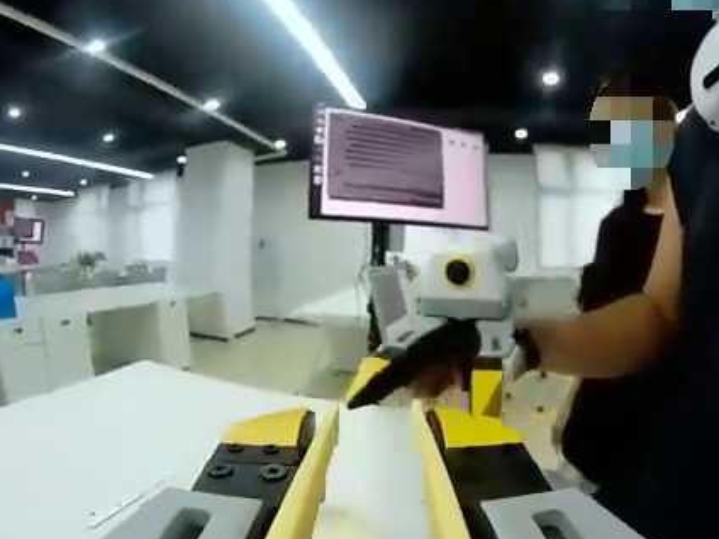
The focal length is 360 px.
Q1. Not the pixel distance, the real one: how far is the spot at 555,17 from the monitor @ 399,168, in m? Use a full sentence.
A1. The distance separating the spot at 555,17 and the monitor @ 399,168 is roughly 2.42 metres.

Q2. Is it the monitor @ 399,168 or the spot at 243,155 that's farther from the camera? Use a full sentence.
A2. Of the monitor @ 399,168 and the spot at 243,155, the one sitting further away is the spot at 243,155.

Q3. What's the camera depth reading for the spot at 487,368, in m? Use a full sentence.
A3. The photo places the spot at 487,368 at a depth of 0.26 metres.

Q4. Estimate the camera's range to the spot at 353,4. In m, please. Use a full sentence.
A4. The depth of the spot at 353,4 is 2.13 metres.

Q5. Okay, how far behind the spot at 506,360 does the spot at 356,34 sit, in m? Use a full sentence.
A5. Behind the spot at 506,360, at a greater camera distance, sits the spot at 356,34, by 2.25 metres.

